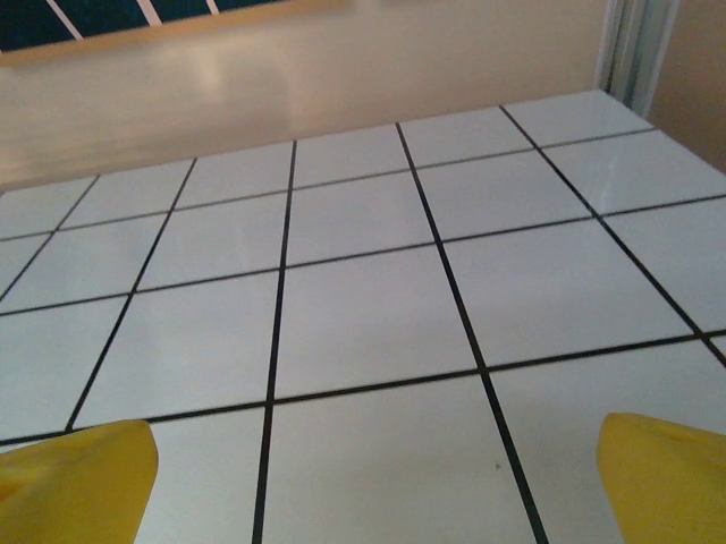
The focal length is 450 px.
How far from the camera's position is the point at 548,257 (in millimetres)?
255

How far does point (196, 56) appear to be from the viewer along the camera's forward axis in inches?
16.19

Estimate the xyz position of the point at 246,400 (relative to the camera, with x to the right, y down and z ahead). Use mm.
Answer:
(-55, 59, 211)

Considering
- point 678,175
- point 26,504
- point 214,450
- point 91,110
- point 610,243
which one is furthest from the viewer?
point 91,110

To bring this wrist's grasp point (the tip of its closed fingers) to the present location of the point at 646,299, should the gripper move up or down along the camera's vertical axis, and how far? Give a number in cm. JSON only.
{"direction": "up", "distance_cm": 2.3}

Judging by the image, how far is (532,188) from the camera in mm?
311

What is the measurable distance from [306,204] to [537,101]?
248mm

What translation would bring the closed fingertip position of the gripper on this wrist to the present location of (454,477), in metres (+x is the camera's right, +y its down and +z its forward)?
(0.033, 0.042, 0.077)

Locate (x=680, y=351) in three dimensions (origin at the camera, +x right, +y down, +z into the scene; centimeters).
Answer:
(14.1, 3.3, 19.7)

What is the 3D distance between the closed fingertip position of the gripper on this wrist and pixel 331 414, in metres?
0.11

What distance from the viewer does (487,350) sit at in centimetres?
21.3

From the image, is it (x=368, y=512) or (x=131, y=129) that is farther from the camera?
(x=131, y=129)

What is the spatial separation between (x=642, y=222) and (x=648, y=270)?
4.4cm

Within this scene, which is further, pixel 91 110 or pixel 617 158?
pixel 91 110

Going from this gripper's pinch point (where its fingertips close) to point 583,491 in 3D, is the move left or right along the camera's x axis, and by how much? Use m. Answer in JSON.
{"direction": "right", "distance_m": 0.077}

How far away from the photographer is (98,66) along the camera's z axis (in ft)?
1.35

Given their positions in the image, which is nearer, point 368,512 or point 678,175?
point 368,512

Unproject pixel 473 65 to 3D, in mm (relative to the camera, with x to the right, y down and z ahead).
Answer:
(108, -206, 434)

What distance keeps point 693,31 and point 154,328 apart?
0.47 meters

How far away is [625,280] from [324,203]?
0.667 feet

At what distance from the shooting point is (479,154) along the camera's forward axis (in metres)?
0.36

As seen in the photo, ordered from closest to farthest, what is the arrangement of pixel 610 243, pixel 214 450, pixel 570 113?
pixel 214 450 → pixel 610 243 → pixel 570 113

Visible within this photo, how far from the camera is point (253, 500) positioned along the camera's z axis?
0.573 ft

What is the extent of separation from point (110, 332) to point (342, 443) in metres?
0.16

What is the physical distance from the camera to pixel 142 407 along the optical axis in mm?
217

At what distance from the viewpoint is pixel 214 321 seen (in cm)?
25.6

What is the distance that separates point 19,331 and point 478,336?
275 mm
